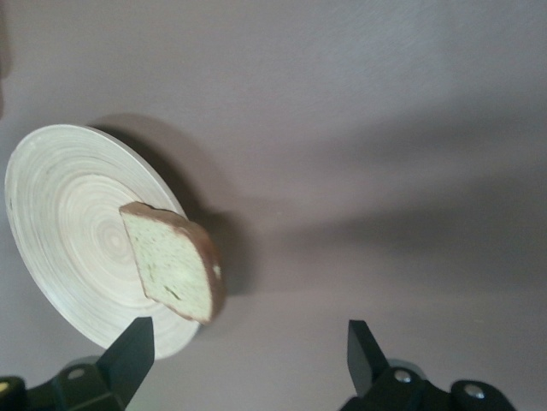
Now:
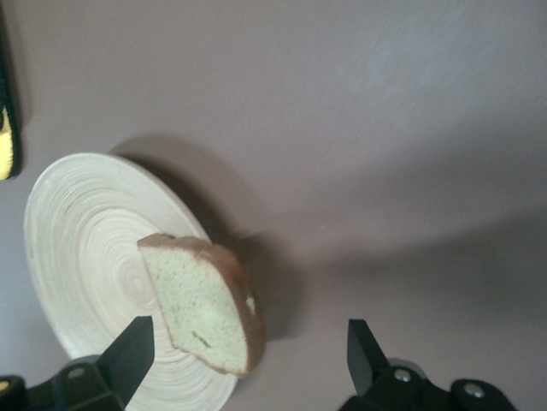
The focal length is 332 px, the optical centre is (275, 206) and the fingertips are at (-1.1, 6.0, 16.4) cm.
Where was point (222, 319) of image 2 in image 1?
[193, 280]
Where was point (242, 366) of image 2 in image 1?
[206, 316]
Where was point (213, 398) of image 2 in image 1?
[178, 338]
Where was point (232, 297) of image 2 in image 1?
[203, 265]
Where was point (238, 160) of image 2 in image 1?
[213, 147]
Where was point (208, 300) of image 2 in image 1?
[182, 264]
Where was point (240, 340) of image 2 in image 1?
[207, 297]
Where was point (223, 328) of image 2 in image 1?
[193, 287]
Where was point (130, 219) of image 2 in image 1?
[111, 186]
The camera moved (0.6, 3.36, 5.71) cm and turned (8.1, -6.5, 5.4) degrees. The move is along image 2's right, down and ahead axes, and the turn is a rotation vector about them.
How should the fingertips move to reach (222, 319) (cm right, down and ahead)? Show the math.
Same point in image 1: (193, 280)
Lens distortion: small
Corrected for the turn = (193, 280) rotated by (-8.1, 6.5, -5.4) degrees = (239, 335)
Shift in x = 239 − 222 = 17 px
Pixels from centre = 239 − 275 = -36 px
Depth = (focal length × move right − pixels from centre × move ahead) ÷ shift = (332 × 0.6 − (-36) × 5.71) ÷ 17 = (199.2 − (-205.56)) ÷ 17 = 404.76 ÷ 17 = 23.8 cm
Right of the camera = (x − centre x) × depth ÷ focal length = (222 − 275) × 23.8 ÷ 332 = -3.8 cm
Down from the camera = (y − centre y) × depth ÷ focal length = (319 − 206) × 23.8 ÷ 332 = 8.1 cm
From the fingertips = (right, down, depth) − fingertips = (-3.8, 8.1, 23.8) − (-1.1, 6.0, 16.4) = (-2.7, 2.1, 7.4) cm
Would the fingertips close on that exact spot? no
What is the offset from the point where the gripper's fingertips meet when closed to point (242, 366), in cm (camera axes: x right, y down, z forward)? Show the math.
Same point in image 1: (206, 316)
Lens distortion: small
Corrected for the turn = (206, 316) rotated by (-8.1, 6.5, -5.4) degrees = (255, 373)
Shift in x = 255 − 242 = 13 px
Pixels from centre = 255 − 275 = -20 px
Depth = (focal length × move right − pixels from centre × move ahead) ÷ shift = (332 × 0.6 − (-20) × 5.71) ÷ 13 = (199.2 − (-114.2)) ÷ 13 = 313.4 ÷ 13 = 24.1 cm
Right of the camera = (x − centre x) × depth ÷ focal length = (242 − 275) × 24.1 ÷ 332 = -2.4 cm
Down from the camera = (y − centre y) × depth ÷ focal length = (366 − 206) × 24.1 ÷ 332 = 11.6 cm
From the fingertips = (right, down, depth) − fingertips = (-2.4, 11.6, 24.1) − (-1.1, 6.0, 16.4) = (-1.3, 5.6, 7.7) cm
Would the fingertips close on that exact spot? no
